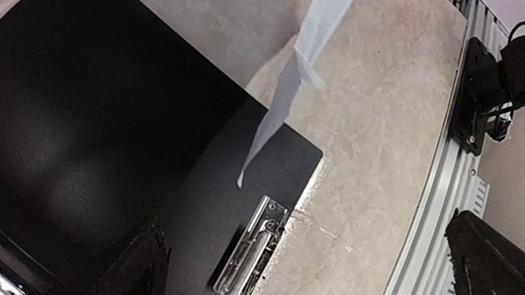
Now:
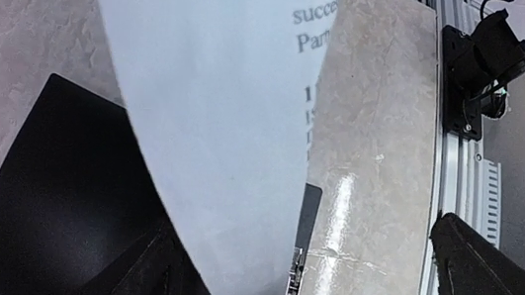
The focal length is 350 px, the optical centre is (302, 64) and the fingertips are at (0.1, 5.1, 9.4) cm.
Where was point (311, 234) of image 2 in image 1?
[300, 196]
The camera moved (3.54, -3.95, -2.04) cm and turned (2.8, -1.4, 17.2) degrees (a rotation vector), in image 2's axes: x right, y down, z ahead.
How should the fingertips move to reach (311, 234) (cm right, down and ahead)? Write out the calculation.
Match in image 1: (300, 196)
Lens distortion: noticeable, but triangulation still works here
With the camera's turn undone = (300, 196) rotated by (-2.8, 1.4, -17.2) degrees = (351, 209)
Shift in x = 351 - 311 = 40 px
Pixels from centre = 351 - 302 = 49 px
Depth = (focal length · move right - pixels from centre · move ahead) / shift = (350 · 3.54 - 49 · (-2.04)) / 40 = (1239 - (-99.96)) / 40 = 1338.96 / 40 = 33.5 cm
Right of the camera ≈ 1.0 cm
Down from the camera ≈ 17.7 cm
Offset = (right, down, depth) - fingertips = (1.0, 17.7, 33.5) - (0.1, 5.1, 9.4) = (0.9, 12.6, 24.1) cm
If I closed now, would that point be between the fingertips? no
